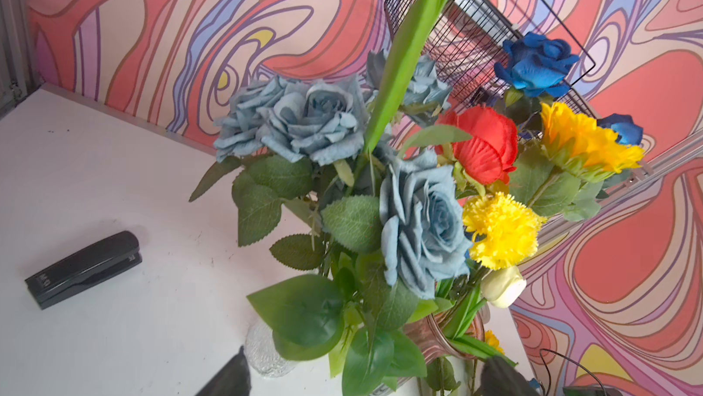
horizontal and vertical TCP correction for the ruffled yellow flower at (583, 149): right: 17cm, up: 2cm
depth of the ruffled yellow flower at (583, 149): 23cm
